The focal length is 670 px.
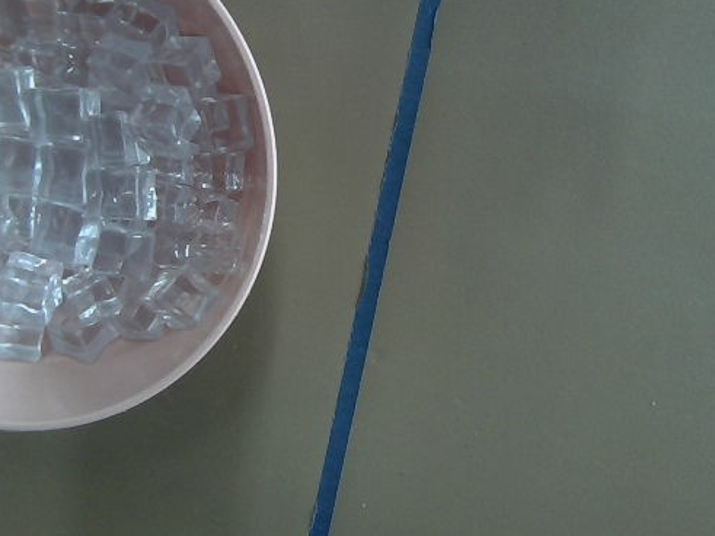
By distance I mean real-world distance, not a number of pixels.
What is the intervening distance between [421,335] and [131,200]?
15.9 cm

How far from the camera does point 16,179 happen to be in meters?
0.294

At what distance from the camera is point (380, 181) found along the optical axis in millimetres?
342

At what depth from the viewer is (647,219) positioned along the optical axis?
34.1 centimetres

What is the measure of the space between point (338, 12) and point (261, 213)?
5.11 inches

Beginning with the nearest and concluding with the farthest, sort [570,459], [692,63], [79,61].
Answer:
[79,61] → [692,63] → [570,459]

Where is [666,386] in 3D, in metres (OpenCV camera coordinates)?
(0.158, 0.061, 0.352)

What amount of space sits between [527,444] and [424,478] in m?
0.057

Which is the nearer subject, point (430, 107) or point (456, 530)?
point (430, 107)

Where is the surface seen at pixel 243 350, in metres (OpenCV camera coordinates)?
(-0.060, 0.043, 0.354)

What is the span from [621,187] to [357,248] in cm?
13.5

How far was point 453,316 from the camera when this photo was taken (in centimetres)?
35.0

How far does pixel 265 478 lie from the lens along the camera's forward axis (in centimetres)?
36.2

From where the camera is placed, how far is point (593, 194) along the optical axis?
34.0 centimetres

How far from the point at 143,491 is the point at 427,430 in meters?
0.156

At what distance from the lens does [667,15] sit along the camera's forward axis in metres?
0.328

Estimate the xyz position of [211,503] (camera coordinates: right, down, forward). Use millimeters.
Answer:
(-78, 127, 364)

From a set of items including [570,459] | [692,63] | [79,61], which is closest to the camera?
[79,61]

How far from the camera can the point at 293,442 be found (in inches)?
14.15

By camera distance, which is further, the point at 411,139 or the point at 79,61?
the point at 411,139

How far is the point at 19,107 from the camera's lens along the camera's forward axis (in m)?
0.288

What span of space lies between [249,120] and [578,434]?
0.757ft

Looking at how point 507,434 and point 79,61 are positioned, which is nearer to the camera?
point 79,61
